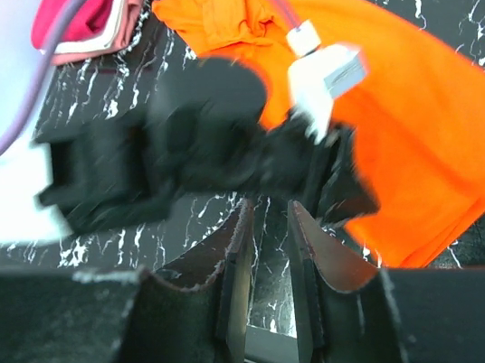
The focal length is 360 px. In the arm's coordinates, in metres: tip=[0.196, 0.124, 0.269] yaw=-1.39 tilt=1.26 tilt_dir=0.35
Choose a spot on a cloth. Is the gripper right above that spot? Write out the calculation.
Cloth: pixel (447, 136)
Going straight down, the gripper lands at: (387, 259)
Error right in the picture: about 0.076 m
Error up in the picture: about 0.122 m
Picture right, in the arm's axes = (cos(yaw), sin(yaw)) = (cos(-1.39), sin(-1.39)) = (0.180, -0.984)
Picture up, in the arm's axes = (-sin(yaw), cos(yaw)) = (0.984, 0.180)
Move = error right * picture right + error up * picture up = 0.076 * (0.180, -0.984) + 0.122 * (0.984, 0.180) = (0.134, -0.053) m
Target = tip + move = (0.196, 0.124) + (0.134, -0.053) = (0.330, 0.071) m
Distance to move = sqrt(0.134^2 + (-0.053)^2) = 0.144 m
Lined up (within 0.02 m)? 0.144 >= 0.02, so no
